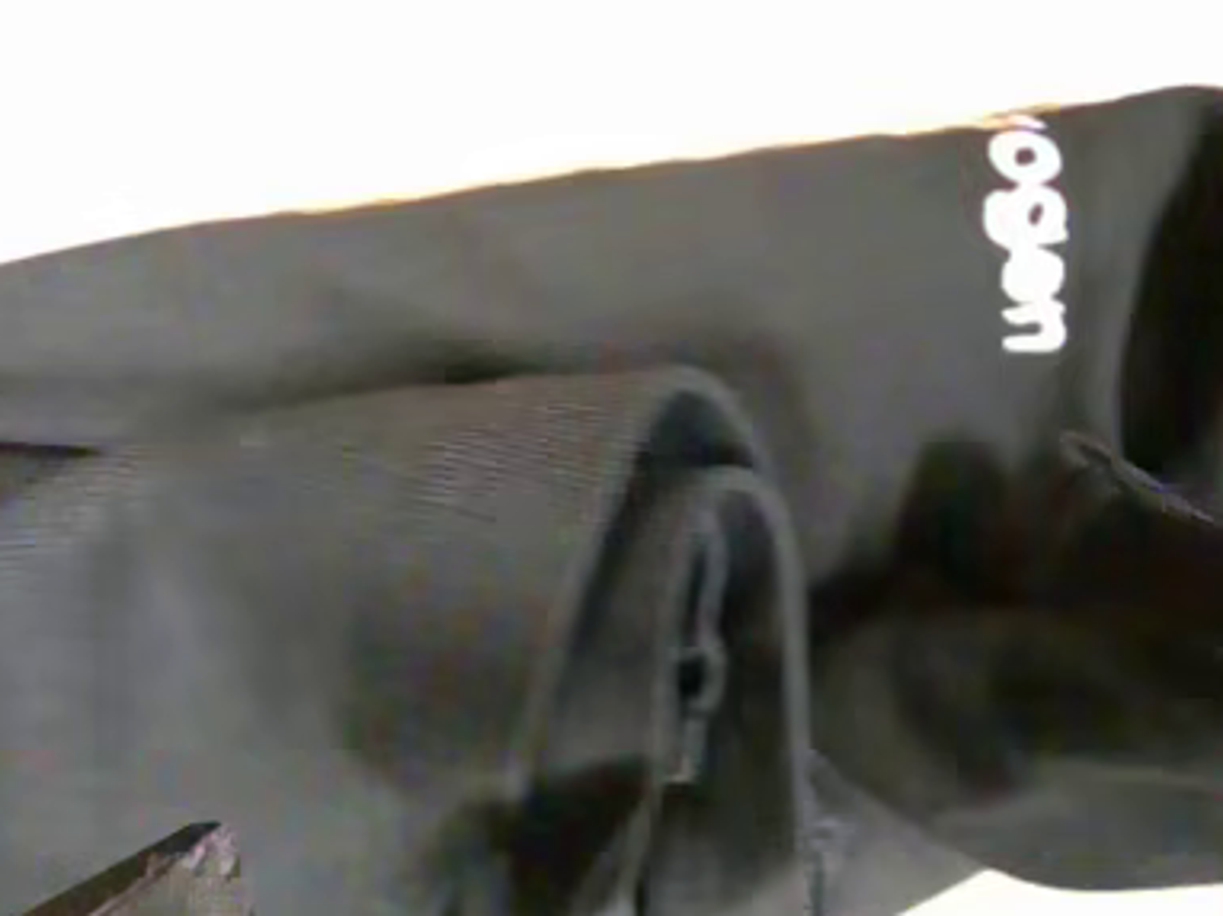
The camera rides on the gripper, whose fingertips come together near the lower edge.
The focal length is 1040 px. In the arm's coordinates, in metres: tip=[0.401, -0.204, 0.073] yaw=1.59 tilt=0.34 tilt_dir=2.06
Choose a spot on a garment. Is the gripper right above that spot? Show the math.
Garment: pixel (520, 539)
Spot straight below the gripper: (640, 653)
Offset right in the image ~ -0.015 m
Offset up in the image ~ 0.015 m
Image right, in the arm's axes = (cos(yaw), sin(yaw)) = (cos(1.59), sin(1.59)) = (-0.019, 1.000)
Image up, in the arm's axes = (-sin(yaw), cos(yaw)) = (-1.000, -0.019)
Move = offset right * image right + offset up * image up = -0.015 * (-0.019, 1.000) + 0.015 * (-1.000, -0.019) = (-0.015, -0.015) m
New position = tip + move = (0.401, -0.204) + (-0.015, -0.015) = (0.386, -0.219) m
Length of the move = sqrt((-0.015)**2 + (-0.015)**2) = 0.021 m
Lined up (within 0.02 m)? 0.021 >= 0.02, so no
